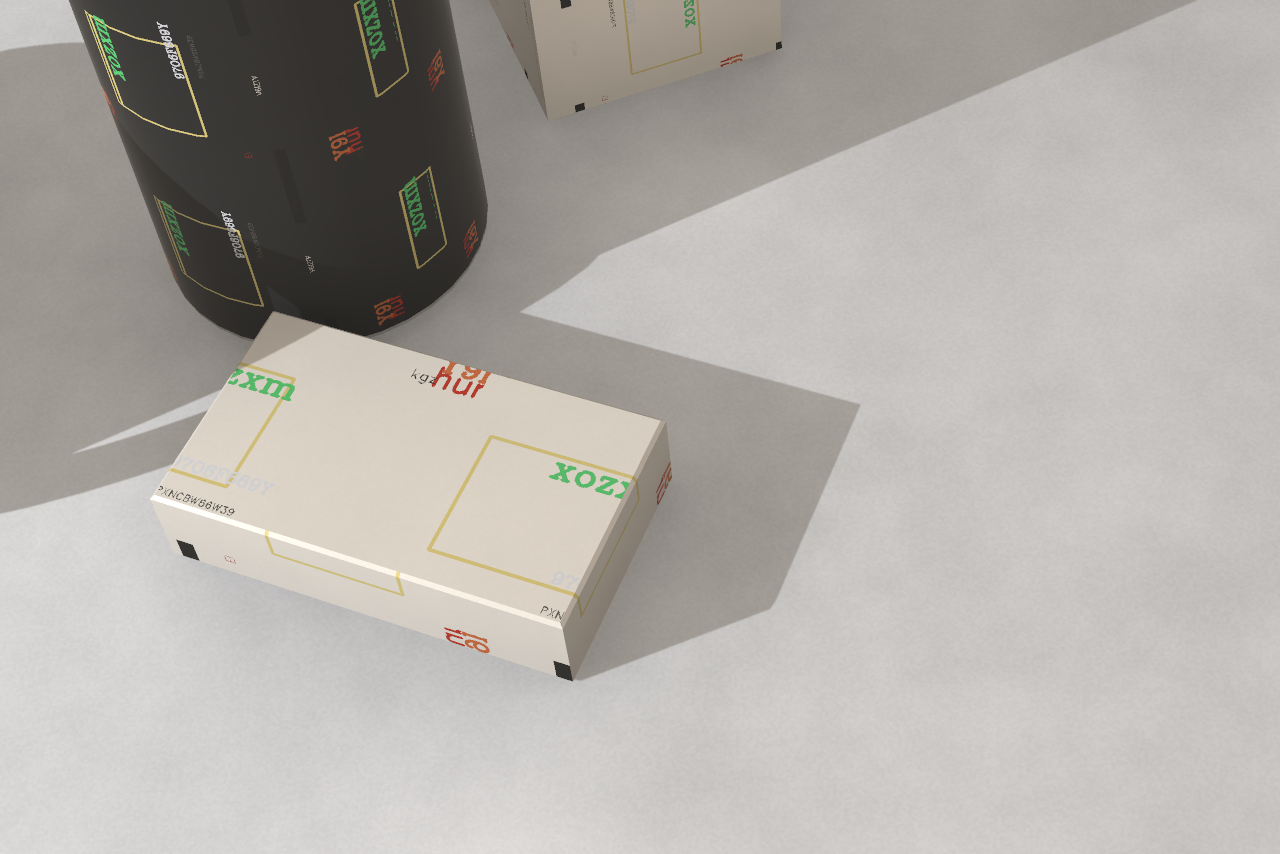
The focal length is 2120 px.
**Question:** I'd like the distance from the camera to point column 822, row 701. Roughly is fine. Tell me briefly.
**Answer:** 0.41 meters or so.

**Question:** Distance from camera to the box located at column 418, row 491: does it exceed 0.2 meters? (yes/no)
**Answer:** yes

**Question:** How far into the scene is point column 1021, row 163, counting from the camera? Roughly is fine. Tell me briefly.
**Answer:** About 0.49 meters from the camera.

**Question:** Which is at a greater distance from the camera, point column 278, row 119 or point column 557, row 33? Tell me briefly.
**Answer:** Point column 557, row 33 is further.

